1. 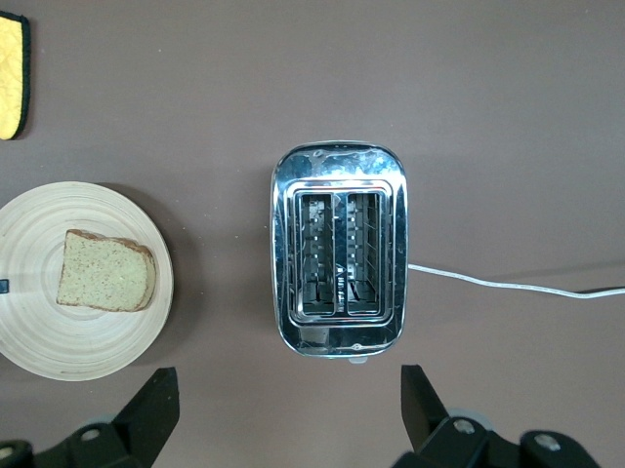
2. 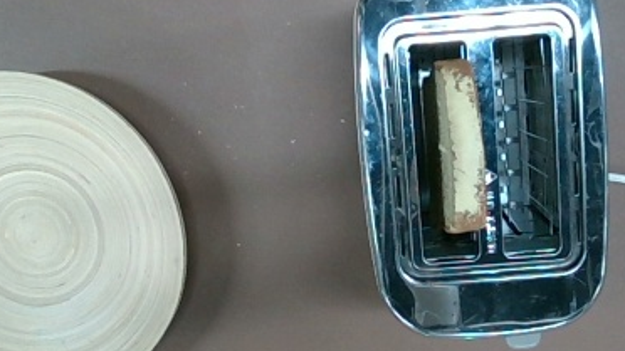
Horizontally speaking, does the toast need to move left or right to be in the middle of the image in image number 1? right
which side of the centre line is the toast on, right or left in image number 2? right
